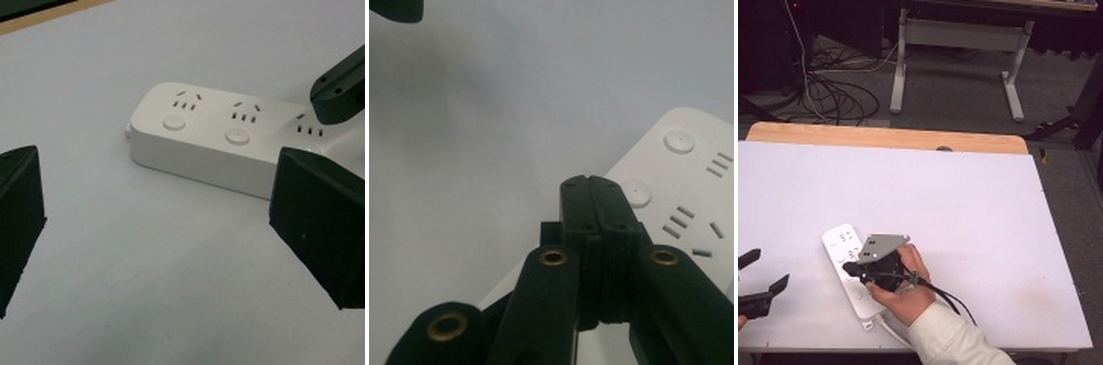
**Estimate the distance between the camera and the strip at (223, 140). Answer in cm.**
22.1 cm.

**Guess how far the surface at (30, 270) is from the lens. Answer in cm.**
18.2 cm.

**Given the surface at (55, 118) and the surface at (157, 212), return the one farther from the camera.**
The surface at (55, 118).

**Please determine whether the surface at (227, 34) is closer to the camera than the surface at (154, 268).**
No.

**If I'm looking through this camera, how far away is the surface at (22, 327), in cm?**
15.9 cm.

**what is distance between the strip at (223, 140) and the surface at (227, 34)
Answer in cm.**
25.5 cm.

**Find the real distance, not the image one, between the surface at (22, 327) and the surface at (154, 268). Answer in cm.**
7.7 cm.

